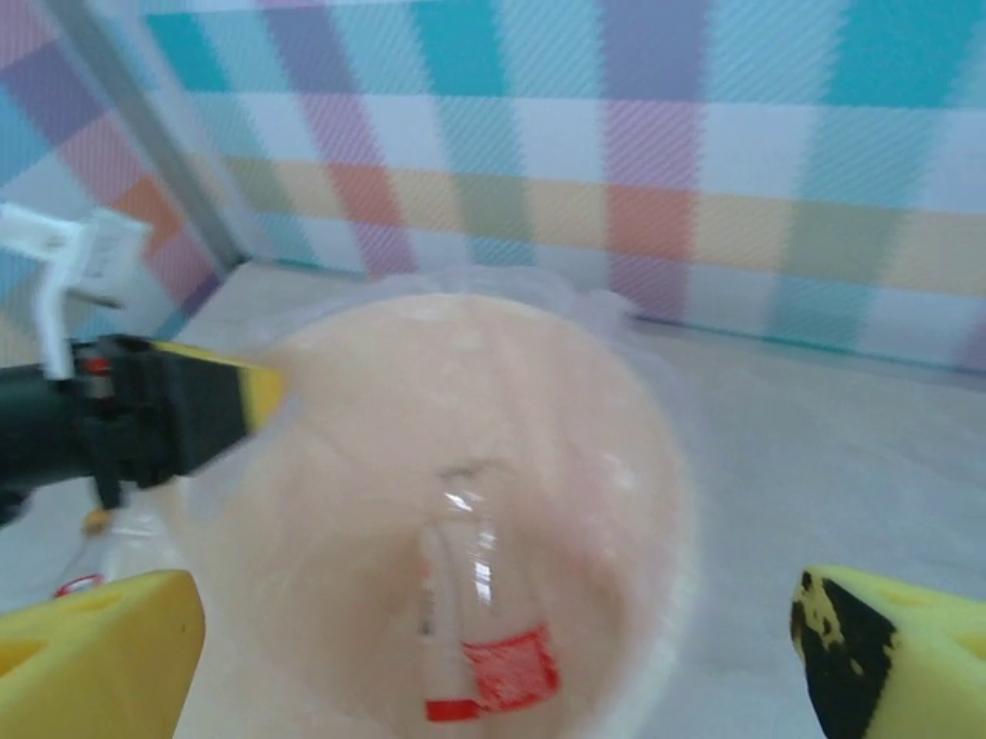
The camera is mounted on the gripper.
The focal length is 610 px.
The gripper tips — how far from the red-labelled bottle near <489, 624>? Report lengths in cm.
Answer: about 34.5 centimeters
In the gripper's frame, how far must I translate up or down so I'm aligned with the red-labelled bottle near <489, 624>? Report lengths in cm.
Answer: down: 26.2 centimeters
